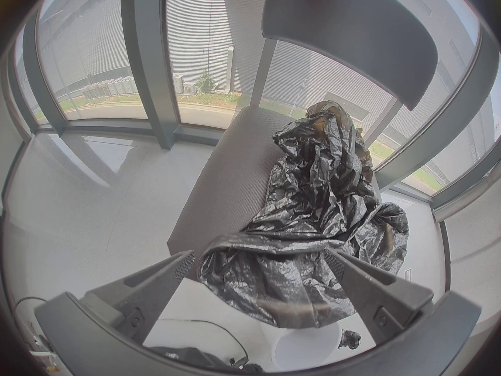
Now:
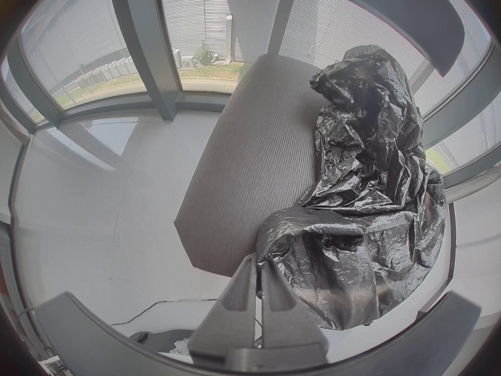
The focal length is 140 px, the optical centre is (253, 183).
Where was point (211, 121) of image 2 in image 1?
[205, 154]
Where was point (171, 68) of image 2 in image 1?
[172, 102]
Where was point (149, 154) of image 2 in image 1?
[146, 179]
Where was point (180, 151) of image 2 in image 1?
[174, 179]
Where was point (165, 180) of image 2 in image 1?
[159, 205]
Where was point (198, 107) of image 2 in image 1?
[194, 139]
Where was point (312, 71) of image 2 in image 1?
[282, 122]
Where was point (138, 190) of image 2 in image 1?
[133, 211]
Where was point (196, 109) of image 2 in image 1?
[192, 141]
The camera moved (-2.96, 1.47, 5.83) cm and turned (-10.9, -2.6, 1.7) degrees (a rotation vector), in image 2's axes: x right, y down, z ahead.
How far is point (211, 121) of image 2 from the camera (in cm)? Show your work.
Same point in image 1: (205, 154)
Lens distortion: small
Without the rotation = (205, 154) rotated by (10.9, 2.6, -1.7) degrees = (208, 127)
Shift in y = 127 - 121 = 6 px, too small to triangulate
Estimated depth ~ 65.6 cm
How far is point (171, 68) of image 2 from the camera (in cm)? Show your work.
Same point in image 1: (172, 102)
Lens distortion: too large to triangulate
Estimated depth ~ 44.6 cm
